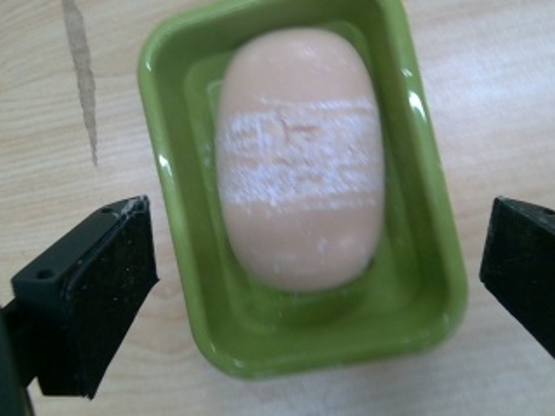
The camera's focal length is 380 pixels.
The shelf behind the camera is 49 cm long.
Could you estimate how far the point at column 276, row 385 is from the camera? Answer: 16.0 cm.
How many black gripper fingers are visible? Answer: Two
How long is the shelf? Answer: 49 cm
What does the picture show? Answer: A pinkish bar of soap sits in a green dish on a light wood-grain surface, between two black gripper fingers.
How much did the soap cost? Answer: I can't tell the soap's price from a photo.
